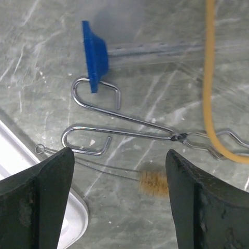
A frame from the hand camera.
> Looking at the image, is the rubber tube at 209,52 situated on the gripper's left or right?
right
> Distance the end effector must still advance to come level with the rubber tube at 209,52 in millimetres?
118
